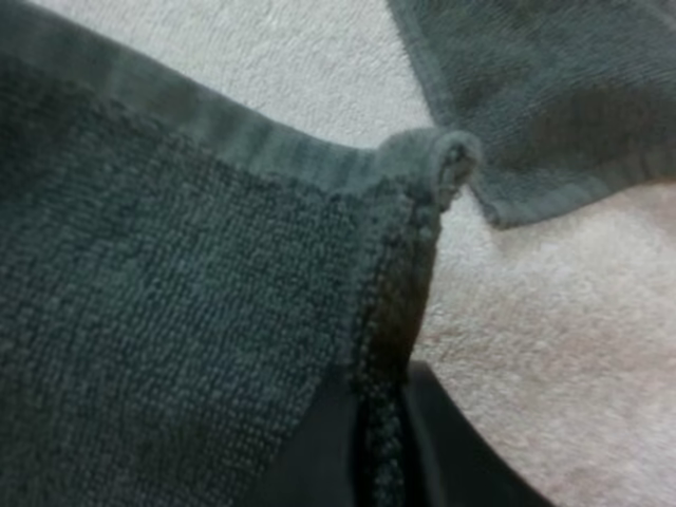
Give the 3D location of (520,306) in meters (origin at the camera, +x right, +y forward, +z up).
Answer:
(0.064, 0.236, -0.016)

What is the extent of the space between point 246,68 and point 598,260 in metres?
0.16

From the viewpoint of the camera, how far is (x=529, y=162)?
263 millimetres

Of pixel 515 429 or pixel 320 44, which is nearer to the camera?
pixel 515 429

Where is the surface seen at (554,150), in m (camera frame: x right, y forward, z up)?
(0.085, 0.266, 0.046)

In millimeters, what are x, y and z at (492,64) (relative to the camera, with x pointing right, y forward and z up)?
(61, 268, 82)

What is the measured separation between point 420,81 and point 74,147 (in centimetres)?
15.3

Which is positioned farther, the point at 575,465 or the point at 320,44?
the point at 320,44

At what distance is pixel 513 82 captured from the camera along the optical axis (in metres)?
0.27

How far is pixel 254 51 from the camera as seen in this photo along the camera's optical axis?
27.3 cm

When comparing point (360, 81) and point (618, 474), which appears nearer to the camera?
point (618, 474)

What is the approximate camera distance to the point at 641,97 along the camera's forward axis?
26.6 cm

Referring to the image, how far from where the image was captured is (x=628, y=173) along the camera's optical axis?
0.27 meters

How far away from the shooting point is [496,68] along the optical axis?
26.7 cm

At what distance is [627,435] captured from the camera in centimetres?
21.9

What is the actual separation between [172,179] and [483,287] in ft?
0.41

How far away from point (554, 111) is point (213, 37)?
0.476 feet

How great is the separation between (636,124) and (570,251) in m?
0.07

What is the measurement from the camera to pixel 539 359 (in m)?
0.23

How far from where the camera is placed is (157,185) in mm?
164

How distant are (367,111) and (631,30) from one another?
0.380 ft
